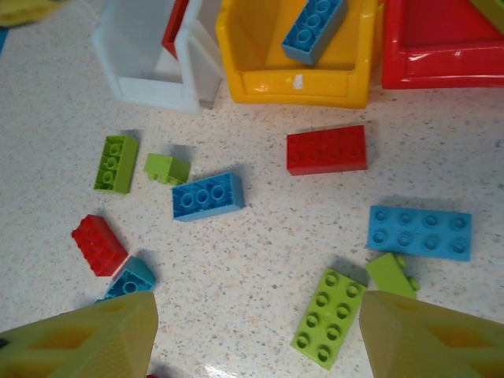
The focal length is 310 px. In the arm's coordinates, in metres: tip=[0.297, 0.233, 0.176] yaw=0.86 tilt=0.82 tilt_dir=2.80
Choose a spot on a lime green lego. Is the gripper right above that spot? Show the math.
Lime green lego: pixel (331, 311)
Where the gripper would land: (331, 293)
Gap right in the image ≈ -0.001 m
Gap up in the image ≈ -0.011 m
Image right, in the arm's axes = (cos(yaw), sin(yaw)) = (cos(0.86), sin(0.86)) = (0.652, 0.758)
Image up, in the arm's axes = (-sin(yaw), cos(yaw)) = (-0.758, 0.652)
Move = gap right × image right + gap up × image up = -0.001 × (0.652, 0.758) + (-0.011) × (-0.758, 0.652) = (0.008, -0.008) m
New position = tip + move = (0.297, 0.233) + (0.008, -0.008) = (0.305, 0.225) m
Length of the move = √(0.008² + (-0.008)²) = 0.011 m
Lined up (within 0.02 m)? 0.011 < 0.02, so yes
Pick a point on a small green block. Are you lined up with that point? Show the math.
Small green block: pixel (163, 168)
Where the gripper would land: (331, 293)
Gap right in the image ≈ -0.146 m
Gap up in the image ≈ 0.113 m
Image right, in the arm's axes = (cos(yaw), sin(yaw)) = (cos(0.86), sin(0.86)) = (0.652, 0.758)
Image up, in the arm's axes = (-sin(yaw), cos(yaw)) = (-0.758, 0.652)
Move = gap right × image right + gap up × image up = -0.146 × (0.652, 0.758) + 0.113 × (-0.758, 0.652) = (-0.181, -0.037) m
New position = tip + move = (0.297, 0.233) + (-0.181, -0.037) = (0.116, 0.196) m
Length of the move = √((-0.181)² + (-0.037)²) = 0.185 m
Lined up (within 0.02 m)? 0.185 ≥ 0.02, so no
